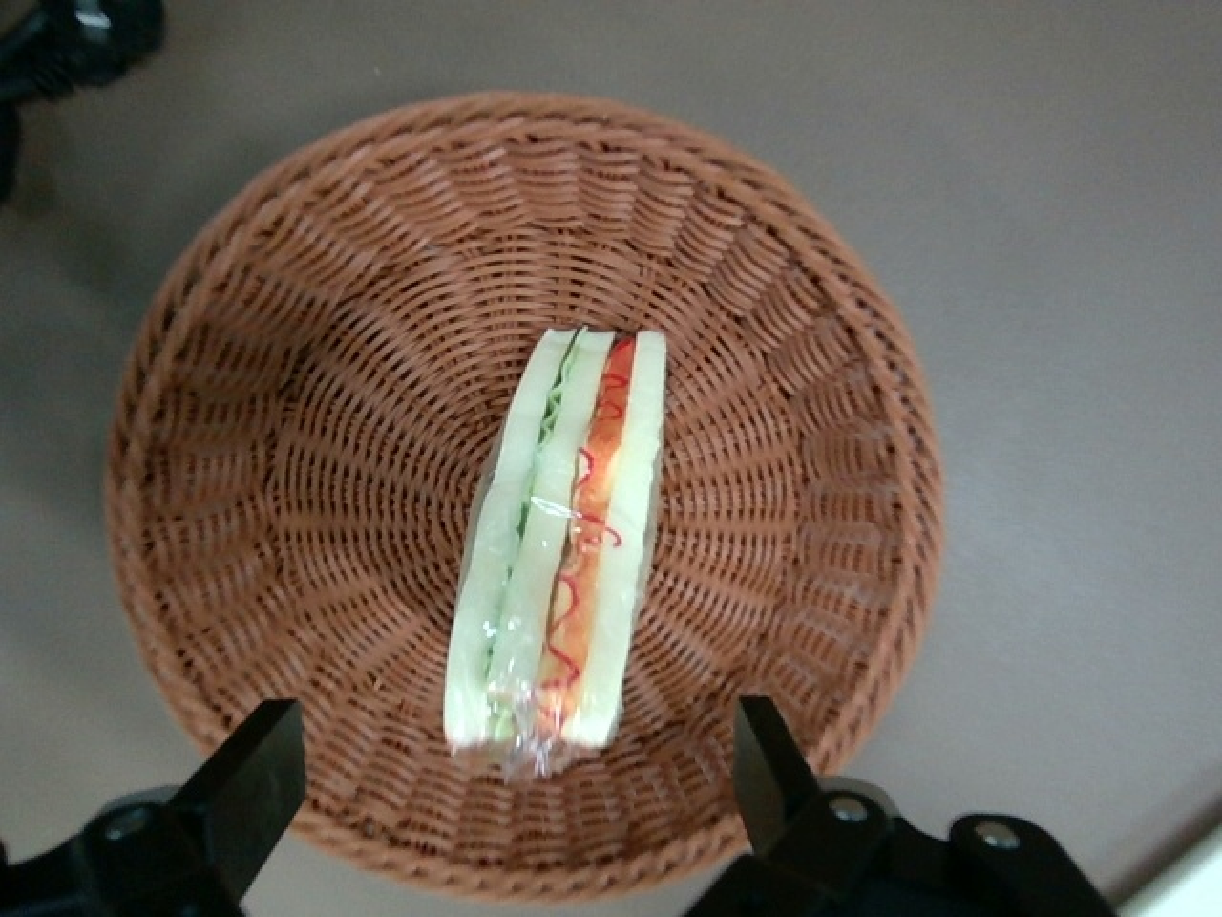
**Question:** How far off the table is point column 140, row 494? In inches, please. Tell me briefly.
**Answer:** Point column 140, row 494 is 2 inches above the table.

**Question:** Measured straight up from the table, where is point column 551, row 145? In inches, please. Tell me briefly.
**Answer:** Measured up from the table, point column 551, row 145 is at 2 inches.

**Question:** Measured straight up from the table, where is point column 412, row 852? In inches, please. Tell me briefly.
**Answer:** Relative to the table, the height of point column 412, row 852 is 2 inches.

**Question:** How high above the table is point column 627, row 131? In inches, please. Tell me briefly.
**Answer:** Point column 627, row 131 is 2 inches above the table.

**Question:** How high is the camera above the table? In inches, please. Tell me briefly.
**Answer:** The camera is 12 inches above the table.

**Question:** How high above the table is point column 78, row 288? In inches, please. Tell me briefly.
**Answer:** Measured up from the table, point column 78, row 288 is at 0 inches.

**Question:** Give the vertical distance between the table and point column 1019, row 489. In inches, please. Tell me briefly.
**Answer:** Point column 1019, row 489 is 0 inches above the table.

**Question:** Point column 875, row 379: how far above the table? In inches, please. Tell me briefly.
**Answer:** Relative to the table, the height of point column 875, row 379 is 2 inches.

